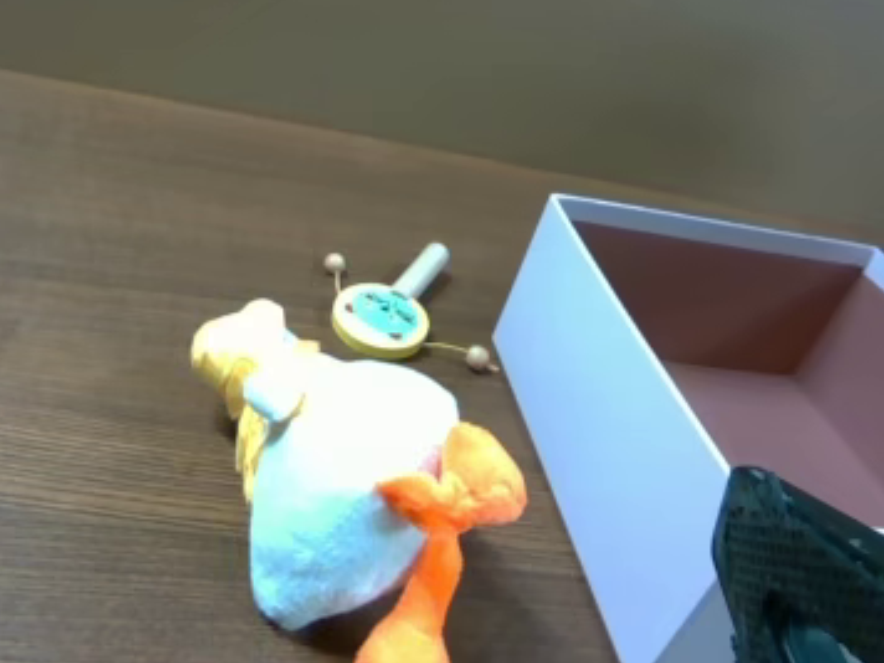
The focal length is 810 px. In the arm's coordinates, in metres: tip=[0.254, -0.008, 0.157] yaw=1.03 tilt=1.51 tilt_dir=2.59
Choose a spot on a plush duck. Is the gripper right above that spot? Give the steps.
Plush duck: pixel (373, 478)
Spot straight below the gripper: below the picture
Error right in the picture ≈ 0.035 m
Error up in the picture ≈ 0.103 m
Picture right, in the arm's axes = (cos(yaw), sin(yaw)) = (cos(1.03), sin(1.03)) = (0.515, 0.857)
Picture up, in the arm's axes = (-sin(yaw), cos(yaw)) = (-0.857, 0.515)
Move = error right × picture right + error up × picture up = 0.035 × (0.515, 0.857) + 0.103 × (-0.857, 0.515) = (-0.070, 0.083) m
Target = tip + move = (0.254, -0.008) + (-0.070, 0.083) = (0.184, 0.075) m
Length of the move = √((-0.070)² + 0.083²) = 0.109 m
Lined up (within 0.02 m)? 0.109 ≥ 0.02, so no
